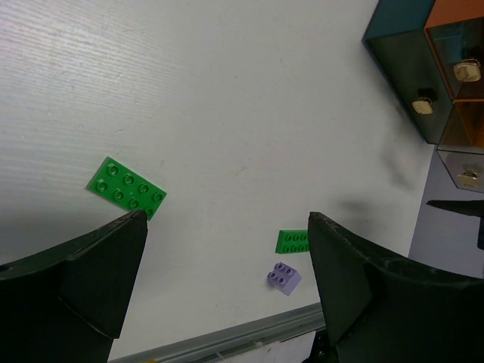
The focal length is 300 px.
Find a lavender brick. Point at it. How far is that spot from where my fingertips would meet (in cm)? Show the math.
Where the fingertips would meet: at (225, 217), depth ≈ 14.9 cm
Lavender brick: at (284, 277), depth ≈ 39.7 cm
Forward = object depth - fingertip depth = 39.7 - 14.9 = 24.8 cm
Right of the fingertips ≈ 7.0 cm
Down from the fingertips ≈ 10.9 cm
Straight-line distance = √(forward² + right² + down²) = √(24.8² + 7.0² + 10.9²) = 28.0 cm
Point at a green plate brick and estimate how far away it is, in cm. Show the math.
Position in the image: (115, 183)
Opposite edges: (97, 172), (157, 208)
Apparent span = √((157 - 97)² + (208 - 172)²) = 70 px
Real span ≈ 6.3 cm
Depth = focal length · real span / apparent span = 300 · 6.3 / 70 = 27.0 cm
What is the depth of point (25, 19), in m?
0.205
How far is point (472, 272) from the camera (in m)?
0.649
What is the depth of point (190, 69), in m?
0.284
